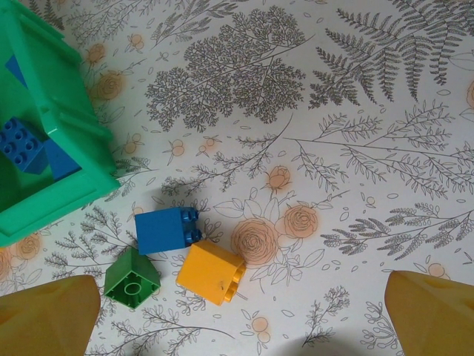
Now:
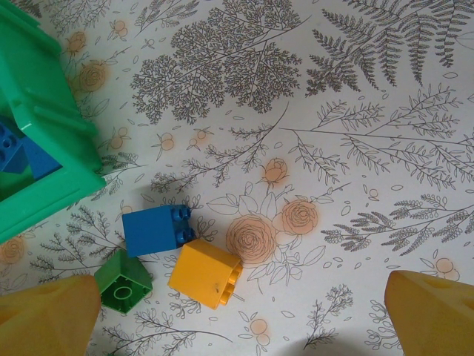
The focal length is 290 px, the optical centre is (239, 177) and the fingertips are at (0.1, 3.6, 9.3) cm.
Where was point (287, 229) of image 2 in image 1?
[289, 233]
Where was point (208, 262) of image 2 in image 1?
[214, 262]
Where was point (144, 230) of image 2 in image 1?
[155, 230]
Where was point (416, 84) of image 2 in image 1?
[412, 99]
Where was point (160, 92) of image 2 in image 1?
[172, 101]
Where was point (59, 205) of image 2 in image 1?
[75, 205]
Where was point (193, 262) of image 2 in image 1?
[200, 262]
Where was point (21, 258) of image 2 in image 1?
[37, 254]
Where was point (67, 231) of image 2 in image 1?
[81, 229]
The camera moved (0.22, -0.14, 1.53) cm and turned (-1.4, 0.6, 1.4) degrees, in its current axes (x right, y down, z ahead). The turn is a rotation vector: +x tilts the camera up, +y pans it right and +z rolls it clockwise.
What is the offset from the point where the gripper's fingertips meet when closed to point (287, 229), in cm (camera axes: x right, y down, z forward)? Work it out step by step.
In image 1: (289, 233)
Lens distortion: small
With the camera's turn undone = (289, 233) rotated by (1.4, -0.6, -1.4) degrees = (287, 224)
Disparity in y = 224 - 229 = -5 px, too small to triangulate
Depth ≈ 22.0 cm
Right of the camera = (x - centre x) * depth / focal length = (287 - 239) * 22.0 / 290 = 3.6 cm
Down from the camera = (y - centre y) * depth / focal length = (229 - 177) * 22.0 / 290 = 3.9 cm
Offset = (right, down, depth) - fingertips = (3.6, 3.9, 22.0) - (0.1, 3.6, 9.3) = (3.5, 0.3, 12.7) cm
If I closed now, would that point be between the fingertips? no
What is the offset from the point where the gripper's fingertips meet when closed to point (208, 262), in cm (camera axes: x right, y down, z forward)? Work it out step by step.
In image 1: (214, 262)
Lens distortion: small
With the camera's turn undone = (214, 262) rotated by (1.4, -0.6, -1.4) degrees = (213, 255)
Disparity in y = 255 - 262 = -7 px, too small to triangulate
Depth ≈ 19.7 cm
Right of the camera = (x - centre x) * depth / focal length = (208 - 239) * 19.7 / 290 = -2.1 cm
Down from the camera = (y - centre y) * depth / focal length = (262 - 177) * 19.7 / 290 = 5.8 cm
Offset = (right, down, depth) - fingertips = (-2.1, 5.8, 19.7) - (0.1, 3.6, 9.3) = (-2.2, 2.2, 10.4) cm
If I closed now, would that point be between the fingertips? no
